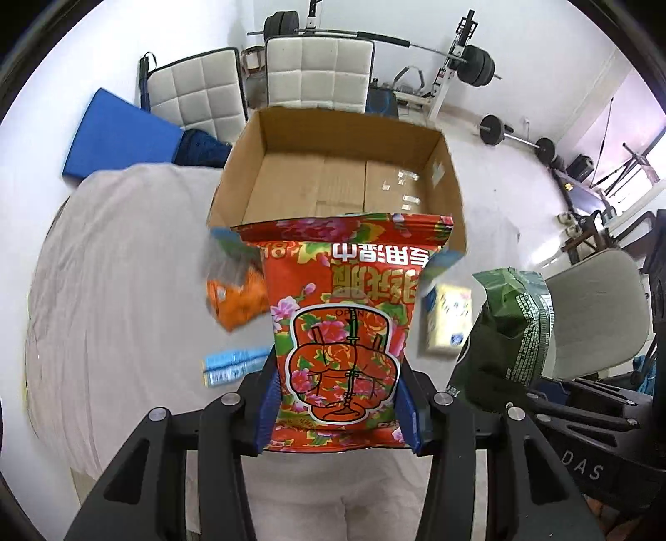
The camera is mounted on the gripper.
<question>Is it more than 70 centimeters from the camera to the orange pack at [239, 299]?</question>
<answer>no</answer>
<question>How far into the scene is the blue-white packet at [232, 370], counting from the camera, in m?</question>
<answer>0.283 meters</answer>
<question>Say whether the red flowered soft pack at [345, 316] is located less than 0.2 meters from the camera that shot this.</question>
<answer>yes</answer>
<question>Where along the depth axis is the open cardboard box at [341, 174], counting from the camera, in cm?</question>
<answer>40.7 centimeters</answer>
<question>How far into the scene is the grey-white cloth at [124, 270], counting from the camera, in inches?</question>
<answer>12.4 inches</answer>
